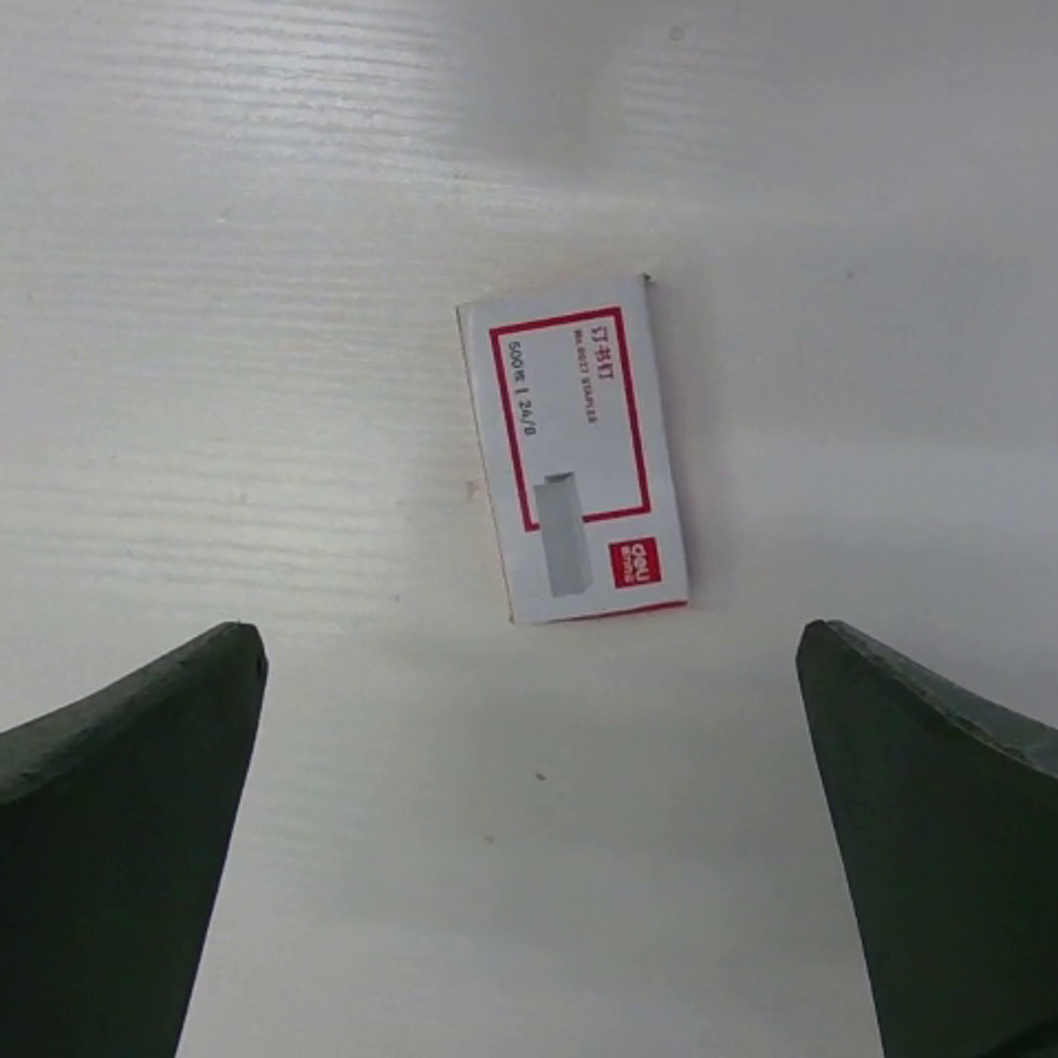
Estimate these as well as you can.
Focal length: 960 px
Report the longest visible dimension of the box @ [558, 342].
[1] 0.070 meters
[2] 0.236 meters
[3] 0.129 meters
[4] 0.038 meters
1
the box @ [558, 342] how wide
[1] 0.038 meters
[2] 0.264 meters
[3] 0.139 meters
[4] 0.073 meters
1
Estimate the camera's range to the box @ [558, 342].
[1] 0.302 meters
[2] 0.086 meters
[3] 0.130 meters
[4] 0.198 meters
4
